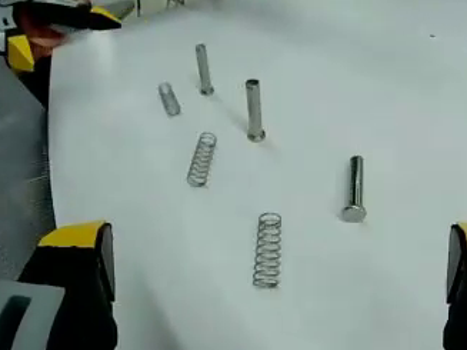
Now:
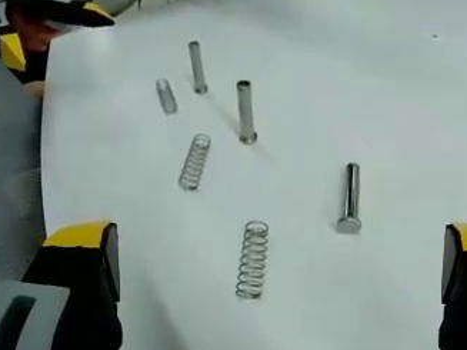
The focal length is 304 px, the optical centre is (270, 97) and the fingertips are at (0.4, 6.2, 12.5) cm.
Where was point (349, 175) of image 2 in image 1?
[353, 167]
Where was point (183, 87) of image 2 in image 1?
[188, 89]
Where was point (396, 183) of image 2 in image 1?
[398, 175]
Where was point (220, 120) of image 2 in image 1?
[227, 119]
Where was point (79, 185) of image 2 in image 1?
[87, 185]
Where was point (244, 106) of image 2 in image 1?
[253, 104]
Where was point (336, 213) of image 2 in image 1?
[341, 204]
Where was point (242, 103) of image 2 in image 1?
[250, 101]
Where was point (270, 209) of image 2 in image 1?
[280, 202]
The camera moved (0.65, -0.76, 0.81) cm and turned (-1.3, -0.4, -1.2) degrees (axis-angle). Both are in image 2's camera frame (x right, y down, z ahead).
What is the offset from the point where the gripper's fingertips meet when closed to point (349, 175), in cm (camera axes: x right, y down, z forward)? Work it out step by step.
In image 1: (353, 167)
Lens distortion: small
With the camera's turn undone = (353, 167) rotated by (1.3, 0.4, 1.2) degrees = (353, 162)
Parallax in y = 162 − 175 = -13 px
Pixels from centre = 162 − 97 = 65 px
Depth = (focal length × move down − pixels from centre × move ahead) ÷ parallax = (304 × (-0.76) − 65 × 0.81) ÷ (-13) = (-231.04 − 52.65) ÷ (-13) = -283.69 ÷ (-13) = 21.8 cm
Right of the camera ≈ 5.9 cm
Down from the camera ≈ 5.9 cm
Offset = (right, down, depth) − fingertips = (5.9, 5.9, 21.8) − (0.4, 6.2, 12.5) = (5.5, -0.3, 9.3) cm
Would closing now pinch that exact spot? no
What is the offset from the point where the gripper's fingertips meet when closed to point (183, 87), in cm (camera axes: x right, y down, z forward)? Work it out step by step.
In image 1: (188, 89)
Lens distortion: small
With the camera's turn undone = (188, 89) rotated by (1.3, 0.4, 1.2) degrees = (190, 80)
Parallax in x = 190 − 183 = 7 px, too small to triangulate
Depth ≈ 34.9 cm
Right of the camera ≈ -10.3 cm
Down from the camera ≈ -1.1 cm
Offset = (right, down, depth) − fingertips = (-10.3, -1.1, 34.9) − (0.4, 6.2, 12.5) = (-10.7, -7.3, 22.4) cm
Would closing now pinch that exact spot? no
